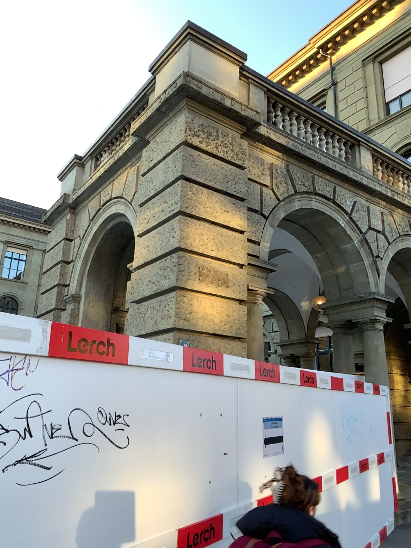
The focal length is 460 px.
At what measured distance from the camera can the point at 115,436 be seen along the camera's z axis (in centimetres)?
220

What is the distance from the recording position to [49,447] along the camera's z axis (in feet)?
6.18

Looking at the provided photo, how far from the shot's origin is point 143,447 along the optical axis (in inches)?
93.9

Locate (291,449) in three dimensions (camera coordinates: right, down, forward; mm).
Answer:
(784, 1644, 4137)

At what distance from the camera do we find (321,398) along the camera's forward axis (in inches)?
189

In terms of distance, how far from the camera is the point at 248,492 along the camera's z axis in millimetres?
3268

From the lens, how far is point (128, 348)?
2381mm

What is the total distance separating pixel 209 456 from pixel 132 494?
0.79m

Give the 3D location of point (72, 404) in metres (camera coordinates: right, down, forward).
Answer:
(-0.59, 0.61, 2.03)

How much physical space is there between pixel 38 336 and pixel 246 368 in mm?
1937

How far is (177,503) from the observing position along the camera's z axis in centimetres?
257

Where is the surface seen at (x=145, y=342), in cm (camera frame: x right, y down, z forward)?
(-32, 40, 248)

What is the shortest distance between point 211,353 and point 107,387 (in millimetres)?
1038

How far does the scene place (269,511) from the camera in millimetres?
1868

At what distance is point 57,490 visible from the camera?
74.2 inches
